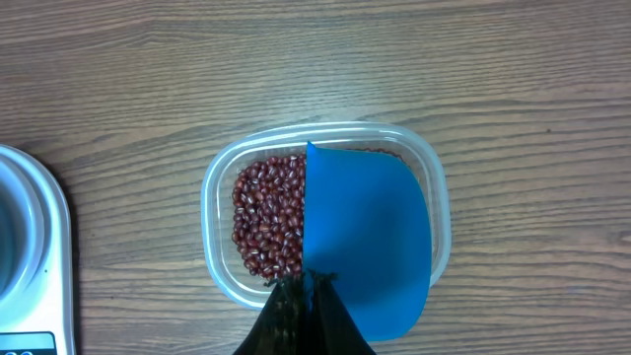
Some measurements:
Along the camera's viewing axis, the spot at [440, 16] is 27.8 centimeters out.
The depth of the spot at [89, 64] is 29.3 centimeters.
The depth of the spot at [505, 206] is 26.9 centimeters.
